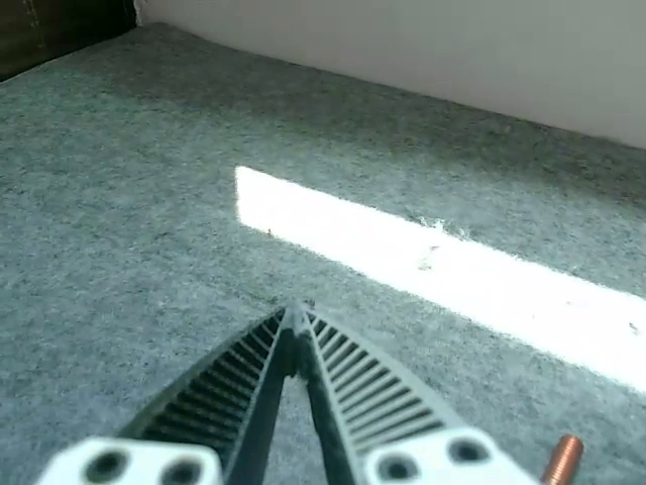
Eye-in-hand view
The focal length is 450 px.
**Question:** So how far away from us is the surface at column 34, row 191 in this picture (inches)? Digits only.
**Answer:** 12.4

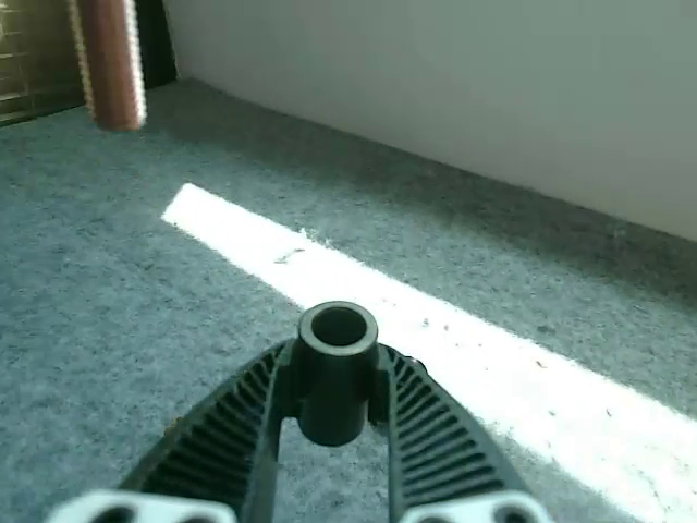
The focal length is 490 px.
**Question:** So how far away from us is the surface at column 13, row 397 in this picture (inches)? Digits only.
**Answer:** 10.3

